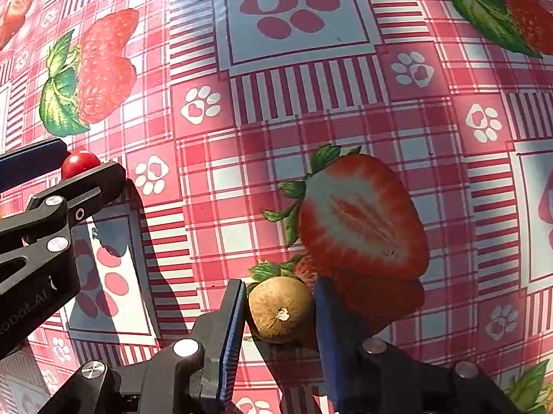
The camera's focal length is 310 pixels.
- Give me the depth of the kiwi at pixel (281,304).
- 10.3 centimetres
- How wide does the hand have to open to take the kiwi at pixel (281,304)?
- 2.3 centimetres
